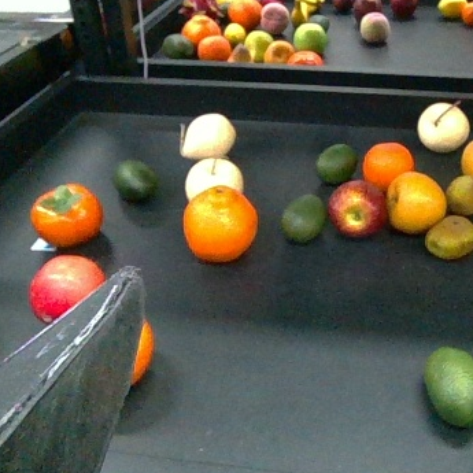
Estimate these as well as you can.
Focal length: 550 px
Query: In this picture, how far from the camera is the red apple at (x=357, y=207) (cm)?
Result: 75.8 cm
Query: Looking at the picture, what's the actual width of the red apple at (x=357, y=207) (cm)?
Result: 8.1 cm
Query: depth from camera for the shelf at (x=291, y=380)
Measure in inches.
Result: 22.8 in
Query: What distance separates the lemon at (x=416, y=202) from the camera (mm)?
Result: 753 mm
